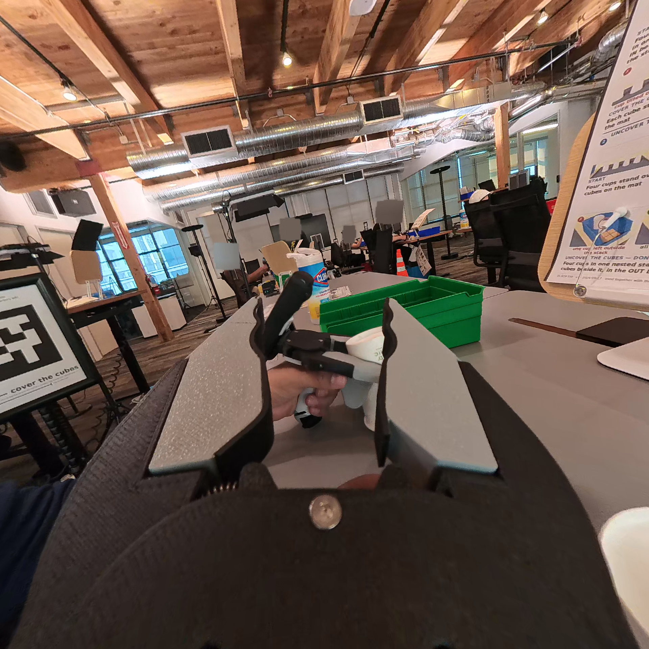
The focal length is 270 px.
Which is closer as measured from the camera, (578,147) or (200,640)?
(200,640)

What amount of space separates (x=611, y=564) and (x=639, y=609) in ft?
0.06

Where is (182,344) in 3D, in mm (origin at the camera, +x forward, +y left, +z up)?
(4566, 2378, -343)

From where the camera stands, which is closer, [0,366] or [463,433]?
[463,433]

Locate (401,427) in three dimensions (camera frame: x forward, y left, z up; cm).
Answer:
(6.9, -1.9, -2.6)

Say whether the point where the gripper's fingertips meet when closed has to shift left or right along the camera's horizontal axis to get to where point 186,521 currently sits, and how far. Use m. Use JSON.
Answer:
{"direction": "left", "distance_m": 0.024}

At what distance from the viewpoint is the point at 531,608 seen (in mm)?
39

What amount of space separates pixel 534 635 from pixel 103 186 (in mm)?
5949

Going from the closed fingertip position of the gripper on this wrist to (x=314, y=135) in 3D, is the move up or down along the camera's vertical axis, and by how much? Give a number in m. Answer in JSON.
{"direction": "up", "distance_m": 2.989}

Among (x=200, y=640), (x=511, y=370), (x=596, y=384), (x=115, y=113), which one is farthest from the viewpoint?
(x=115, y=113)

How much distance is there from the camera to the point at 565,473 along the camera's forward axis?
236 mm

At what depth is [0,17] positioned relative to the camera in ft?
7.28

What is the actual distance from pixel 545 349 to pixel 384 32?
5.15 m

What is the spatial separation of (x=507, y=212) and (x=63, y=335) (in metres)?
2.10

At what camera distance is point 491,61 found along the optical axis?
4697mm

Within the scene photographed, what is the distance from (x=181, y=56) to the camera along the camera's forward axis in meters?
3.20

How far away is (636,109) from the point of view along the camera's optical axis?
29.1cm

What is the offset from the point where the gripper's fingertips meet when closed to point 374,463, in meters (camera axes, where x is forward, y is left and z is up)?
(0.142, -0.054, -0.165)

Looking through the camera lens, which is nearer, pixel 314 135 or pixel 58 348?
pixel 58 348

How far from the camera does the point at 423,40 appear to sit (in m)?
3.54

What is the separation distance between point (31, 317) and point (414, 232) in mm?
4873

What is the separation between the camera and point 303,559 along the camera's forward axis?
0.144 ft

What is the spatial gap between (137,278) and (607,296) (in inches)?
225.55

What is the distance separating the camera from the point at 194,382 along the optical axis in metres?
0.08

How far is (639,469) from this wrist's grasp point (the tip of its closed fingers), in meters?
0.30

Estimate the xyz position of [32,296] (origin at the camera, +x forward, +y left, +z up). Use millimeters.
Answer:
(664, 711, 68)

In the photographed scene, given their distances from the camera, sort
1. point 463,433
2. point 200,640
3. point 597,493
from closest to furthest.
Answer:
point 200,640 < point 463,433 < point 597,493
